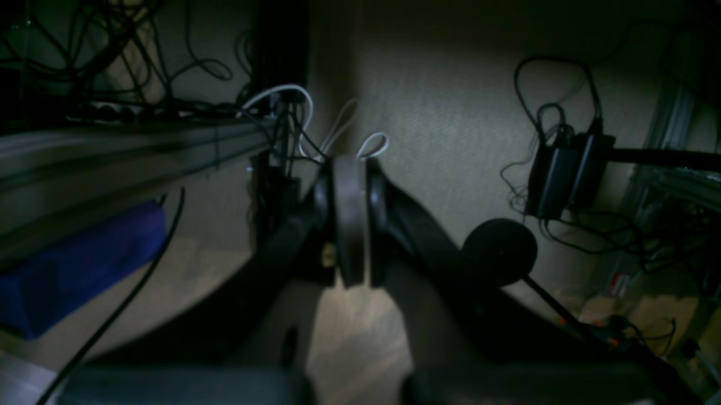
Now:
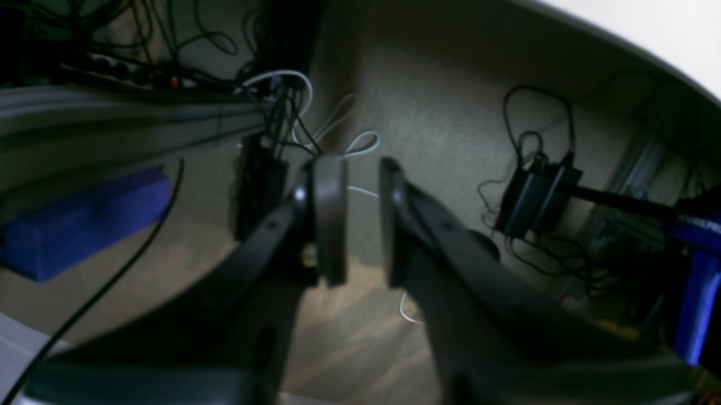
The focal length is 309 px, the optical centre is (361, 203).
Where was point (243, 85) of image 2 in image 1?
[243, 108]
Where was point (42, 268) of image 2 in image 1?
[29, 325]
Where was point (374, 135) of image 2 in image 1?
[382, 136]
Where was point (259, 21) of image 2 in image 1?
[250, 42]
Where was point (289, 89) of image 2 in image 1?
[289, 104]
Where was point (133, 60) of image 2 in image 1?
[136, 103]
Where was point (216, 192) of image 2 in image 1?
[233, 218]
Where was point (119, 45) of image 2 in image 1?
[122, 90]
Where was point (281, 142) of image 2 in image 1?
[289, 158]
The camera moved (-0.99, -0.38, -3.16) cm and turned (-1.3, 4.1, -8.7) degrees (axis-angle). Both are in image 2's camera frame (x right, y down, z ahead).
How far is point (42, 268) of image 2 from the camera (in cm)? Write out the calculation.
Same point in image 1: (29, 325)
Lens distortion: too large to triangulate
Estimated depth ~ 18.7 cm
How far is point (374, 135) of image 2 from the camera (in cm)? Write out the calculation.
Same point in image 1: (382, 136)
Lens distortion: small
Corrected for the turn = (382, 136) rotated by (1.3, -4.1, 8.7) degrees = (370, 131)
Parallax in x = 370 - 374 = -4 px, too small to triangulate
Estimated depth ~ 83.2 cm
